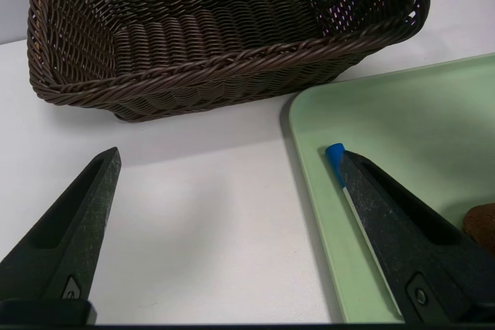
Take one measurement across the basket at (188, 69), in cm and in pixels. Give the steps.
Physical size ≈ 27.2 cm
Edge pixels: (28, 61), (360, 61)
Size in the image = 360 - 28 = 332 px
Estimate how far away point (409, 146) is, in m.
0.264
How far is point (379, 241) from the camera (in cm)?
9.4
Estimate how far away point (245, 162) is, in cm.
28.1
